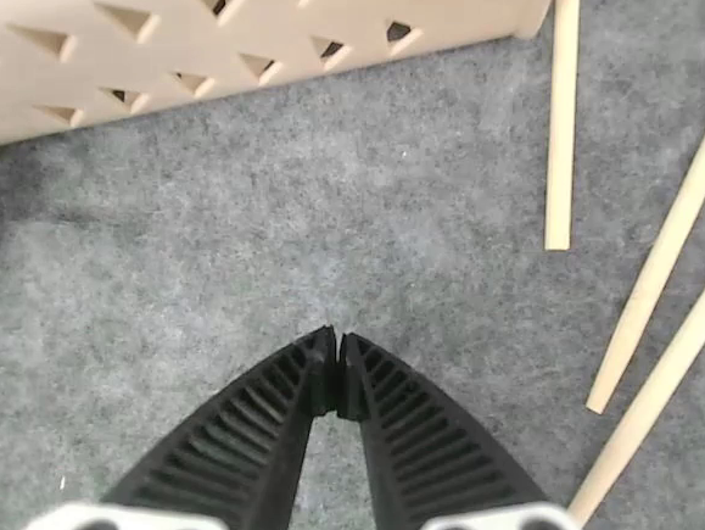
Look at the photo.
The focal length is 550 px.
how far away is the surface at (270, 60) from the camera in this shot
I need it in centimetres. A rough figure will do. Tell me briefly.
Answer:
The distance from the camera to the surface at (270, 60) is 14 cm.
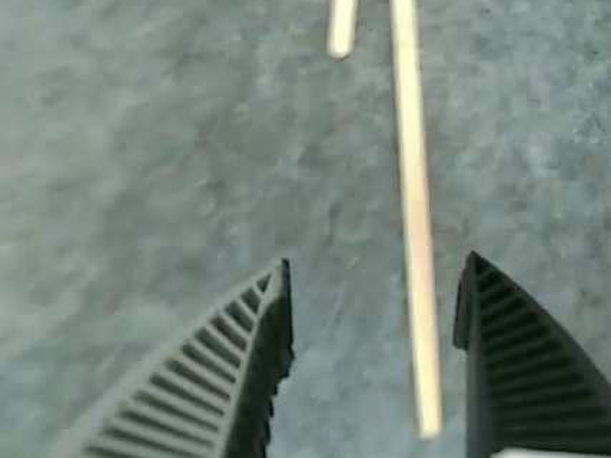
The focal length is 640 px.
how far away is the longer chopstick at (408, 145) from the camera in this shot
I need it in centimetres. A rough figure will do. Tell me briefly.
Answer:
The distance from the camera to the longer chopstick at (408, 145) is 18 cm.
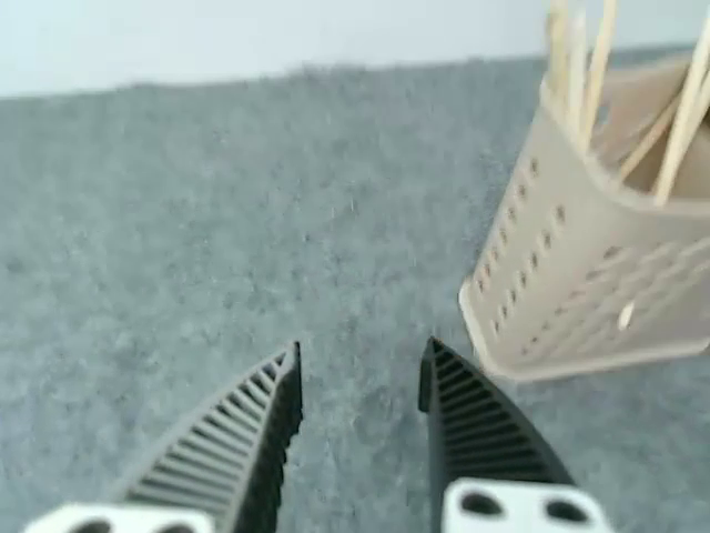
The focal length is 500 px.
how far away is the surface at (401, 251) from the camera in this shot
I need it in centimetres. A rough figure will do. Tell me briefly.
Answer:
The distance from the camera to the surface at (401, 251) is 31 cm.
